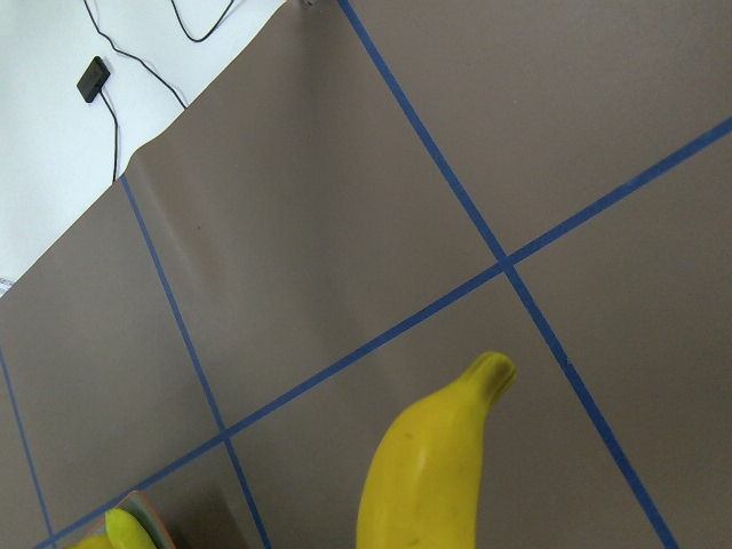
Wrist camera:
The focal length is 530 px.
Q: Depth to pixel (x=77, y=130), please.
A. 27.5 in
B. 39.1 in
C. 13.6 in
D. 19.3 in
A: B
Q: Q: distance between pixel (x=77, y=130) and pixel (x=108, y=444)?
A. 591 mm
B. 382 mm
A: A
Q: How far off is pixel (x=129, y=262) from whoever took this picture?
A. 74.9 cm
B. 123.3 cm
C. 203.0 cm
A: A
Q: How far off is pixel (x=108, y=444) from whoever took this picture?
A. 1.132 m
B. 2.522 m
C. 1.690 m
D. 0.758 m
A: D
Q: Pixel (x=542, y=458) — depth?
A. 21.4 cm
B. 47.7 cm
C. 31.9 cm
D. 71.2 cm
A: B
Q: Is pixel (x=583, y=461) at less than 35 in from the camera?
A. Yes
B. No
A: A
